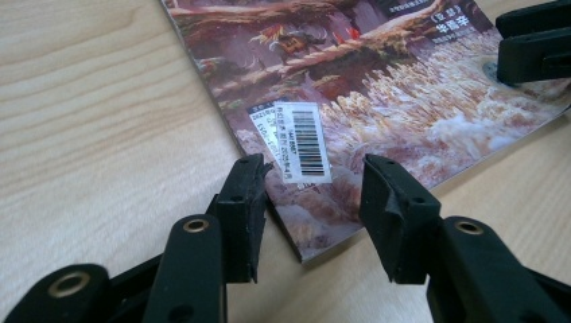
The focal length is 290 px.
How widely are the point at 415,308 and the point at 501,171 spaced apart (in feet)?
0.276

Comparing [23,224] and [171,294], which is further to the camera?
[23,224]

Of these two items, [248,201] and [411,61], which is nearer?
[248,201]

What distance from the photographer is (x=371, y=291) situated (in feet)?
0.326

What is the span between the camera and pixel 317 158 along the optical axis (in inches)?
4.02

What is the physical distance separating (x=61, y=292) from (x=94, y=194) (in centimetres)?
5.7

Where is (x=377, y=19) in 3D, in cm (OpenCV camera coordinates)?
(5.6, -8.5, 17.4)

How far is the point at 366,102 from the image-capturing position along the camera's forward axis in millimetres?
129

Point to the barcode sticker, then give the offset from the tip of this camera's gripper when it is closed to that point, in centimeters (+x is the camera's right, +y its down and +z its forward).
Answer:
(300, 141), offset (-0.5, -1.4, -0.8)

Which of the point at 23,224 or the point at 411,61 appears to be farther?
the point at 411,61

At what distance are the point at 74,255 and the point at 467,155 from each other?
0.529ft

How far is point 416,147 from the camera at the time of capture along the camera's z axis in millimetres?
122

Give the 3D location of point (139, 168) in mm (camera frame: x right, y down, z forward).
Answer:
(-53, 3, 107)

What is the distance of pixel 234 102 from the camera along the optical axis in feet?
0.386

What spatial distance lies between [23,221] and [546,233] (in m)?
0.197

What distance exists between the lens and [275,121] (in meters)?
0.108

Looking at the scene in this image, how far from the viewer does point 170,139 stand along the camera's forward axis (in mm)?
116

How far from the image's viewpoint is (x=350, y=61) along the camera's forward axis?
0.495ft
